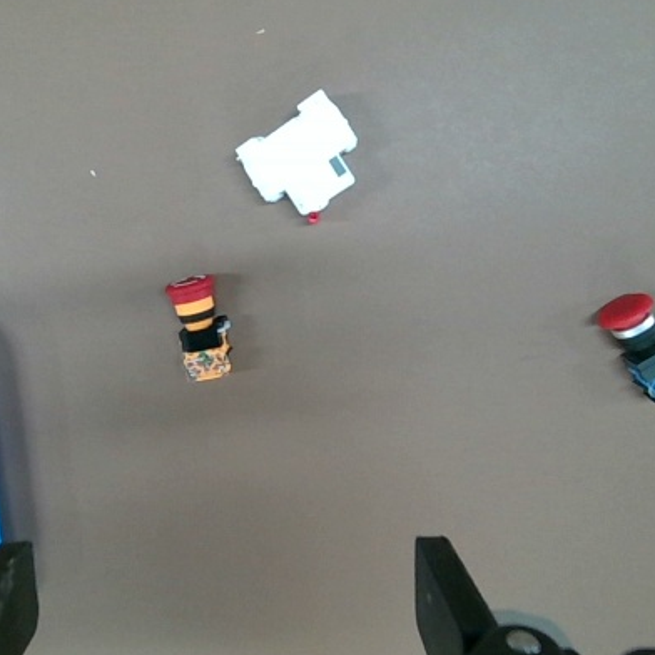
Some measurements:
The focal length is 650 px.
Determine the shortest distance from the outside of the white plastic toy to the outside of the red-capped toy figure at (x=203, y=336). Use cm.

about 7.1 cm

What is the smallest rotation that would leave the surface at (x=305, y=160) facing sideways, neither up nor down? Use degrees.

about 89 degrees

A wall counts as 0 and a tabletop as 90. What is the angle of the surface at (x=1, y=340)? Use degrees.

about 90 degrees

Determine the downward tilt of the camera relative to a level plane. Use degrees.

about 78 degrees

